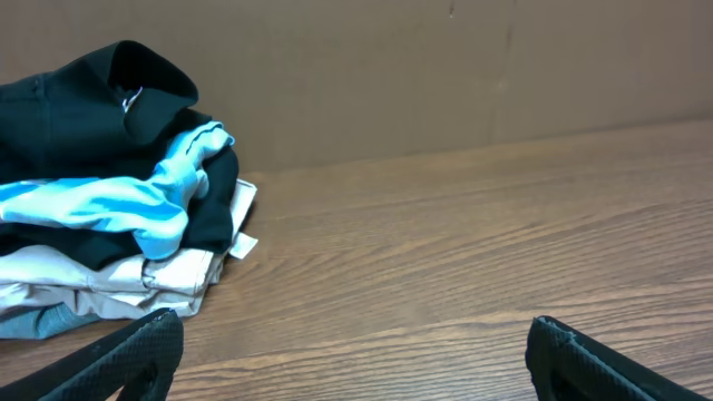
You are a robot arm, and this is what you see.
Say which is more distant from the camera: pixel x=57, y=67 or pixel x=398, y=260. Answer in a sentence. Answer: Between pixel x=57, y=67 and pixel x=398, y=260, the object deeper in the scene is pixel x=57, y=67.
Find out if pixel x=523, y=121 is farther than 140 centimeters from the camera Answer: no
What distance is pixel x=310, y=302 from the camera at in centimeters? Answer in a sentence. Answer: The camera sees pixel x=310, y=302 at a depth of 34 centimeters.
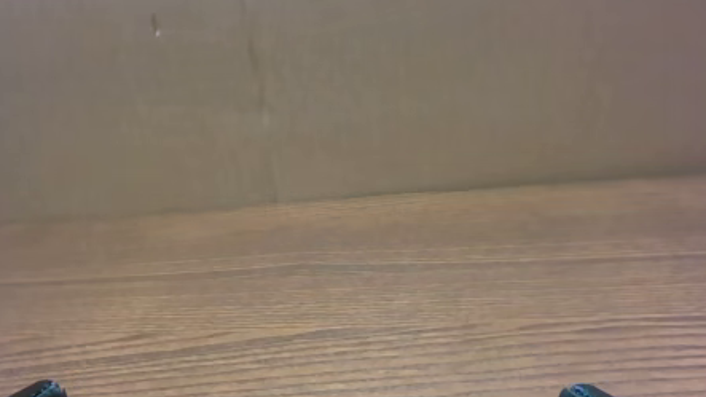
Say which is more distant from the camera: pixel x=678, y=263 or pixel x=195, y=99. Answer in a sentence. Answer: Between pixel x=678, y=263 and pixel x=195, y=99, the object deeper in the scene is pixel x=195, y=99.
Find out if pixel x=192, y=294 is farther than 30 centimeters from the camera Answer: yes
What distance is pixel x=383, y=48 from the camera at in centimeters? Answer in a sentence. Answer: The camera sees pixel x=383, y=48 at a depth of 56 centimeters.
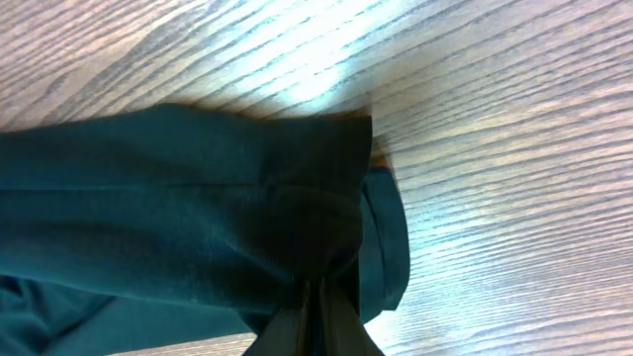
Say which is more distant from the camera: pixel x=69, y=297 or pixel x=119, y=267. Answer in a sentence. Answer: Between pixel x=69, y=297 and pixel x=119, y=267, the object deeper in the scene is pixel x=69, y=297.
Find out if pixel x=135, y=189 is farther than 47 centimeters from the camera Answer: no
What distance is pixel x=519, y=164 from the camera at in centimeters? Answer in a sentence. Answer: The camera sees pixel x=519, y=164 at a depth of 20 centimeters.
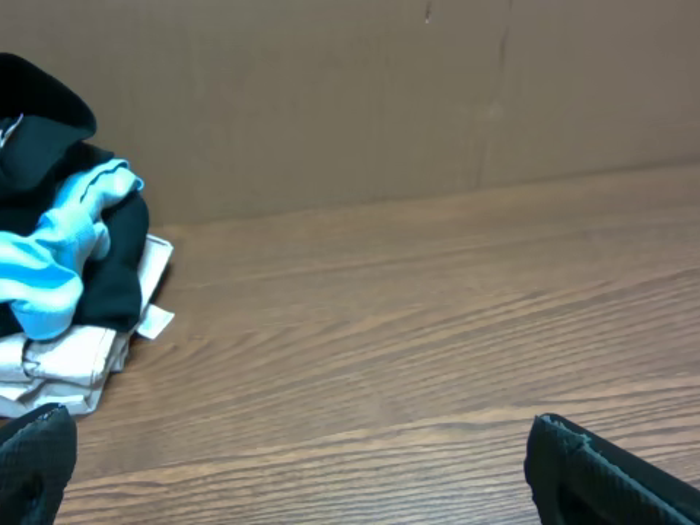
Say which is more distant from the camera: pixel x=651, y=212 or pixel x=375, y=473. Answer in a sentence. Answer: Between pixel x=651, y=212 and pixel x=375, y=473, the object deeper in the scene is pixel x=651, y=212.
Find out if pixel x=44, y=395 is farther than 52 centimeters from the camera Answer: no
What distance is pixel x=508, y=44 from the camera at in centimeters? Answer in a sentence. Answer: The camera sees pixel x=508, y=44 at a depth of 58 centimeters.
